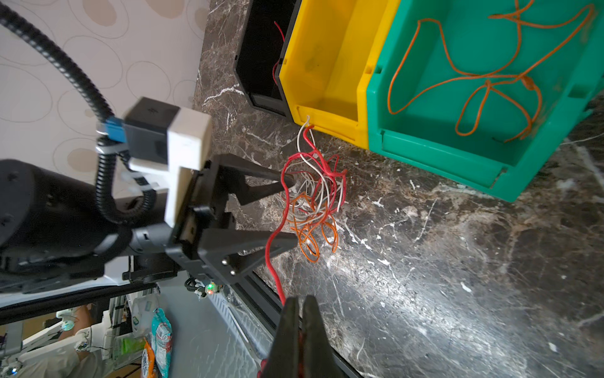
Prompt: Find the difference in distance from the camera, point column 139, row 293 versus point column 197, row 46. Give it in centimetres. Answer in a sentence.
Response: Depth difference is 12.0cm.

Prompt: distance camera point column 525, row 88
Give it in centimetres. Answer in a sentence.
Response: It's 17.1cm away.

Prompt: how far away is point column 91, row 122 from the camera in this shot
Give it in centimetres. Tell me briefly.
Response: Roughly 52.9cm.

